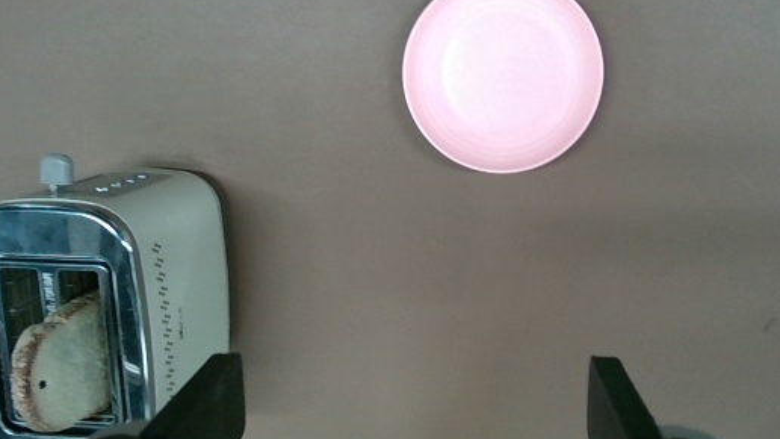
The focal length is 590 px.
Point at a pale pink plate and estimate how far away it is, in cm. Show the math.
Pixel: (502, 56)
Edge pixels: (402, 72), (602, 72)
Size in the image = 602 - 402 = 200 px
Real size ~ 20.3 cm
Distance from the camera = focal length * real size / size in the image = 590 * 20.3 / 200 = 59.9 cm
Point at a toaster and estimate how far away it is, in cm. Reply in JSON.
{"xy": [133, 235], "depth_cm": 49.0}
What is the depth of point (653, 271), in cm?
63.9
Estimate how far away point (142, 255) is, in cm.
49.5
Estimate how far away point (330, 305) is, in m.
0.665
